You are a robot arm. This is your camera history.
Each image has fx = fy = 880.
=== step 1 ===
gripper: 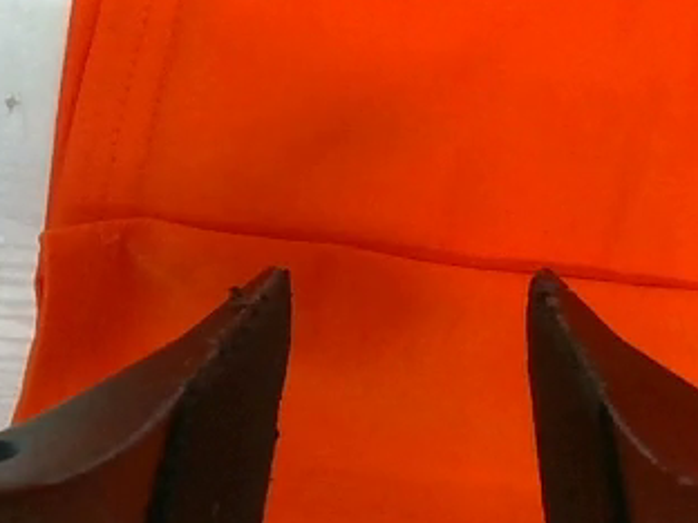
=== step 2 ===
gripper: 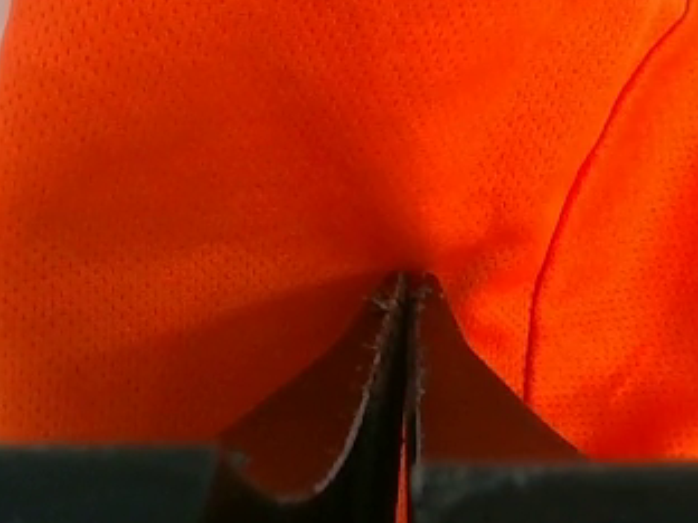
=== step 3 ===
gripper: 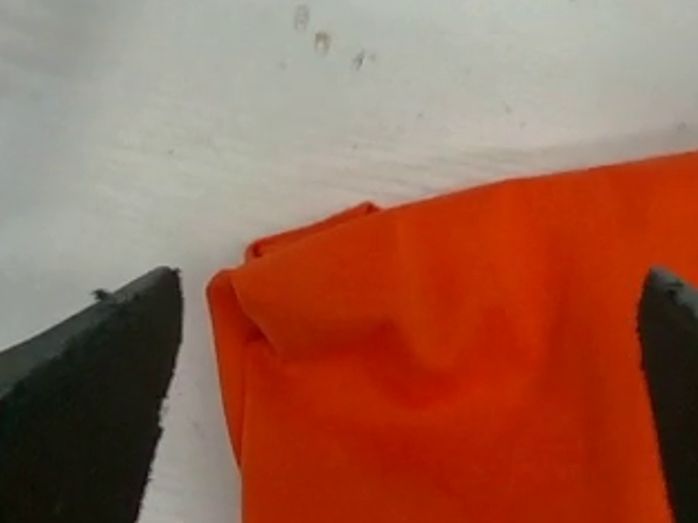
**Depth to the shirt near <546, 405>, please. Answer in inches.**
around 10.6 inches

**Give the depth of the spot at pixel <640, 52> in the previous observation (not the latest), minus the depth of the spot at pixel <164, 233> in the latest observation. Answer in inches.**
-6.2 inches

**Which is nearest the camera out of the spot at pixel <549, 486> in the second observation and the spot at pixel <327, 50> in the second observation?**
the spot at pixel <549, 486> in the second observation

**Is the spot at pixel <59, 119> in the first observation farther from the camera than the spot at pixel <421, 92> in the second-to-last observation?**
yes

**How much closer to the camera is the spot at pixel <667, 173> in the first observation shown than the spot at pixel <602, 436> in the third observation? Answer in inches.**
2.2 inches

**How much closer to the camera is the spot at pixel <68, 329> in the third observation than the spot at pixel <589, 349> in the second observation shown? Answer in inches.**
1.1 inches

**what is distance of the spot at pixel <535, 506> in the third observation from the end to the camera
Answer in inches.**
around 8.8 inches

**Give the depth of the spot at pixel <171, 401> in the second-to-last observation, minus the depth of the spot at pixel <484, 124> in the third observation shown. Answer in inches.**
-6.4 inches

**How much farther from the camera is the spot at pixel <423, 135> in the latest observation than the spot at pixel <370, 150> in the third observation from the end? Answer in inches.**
3.8 inches

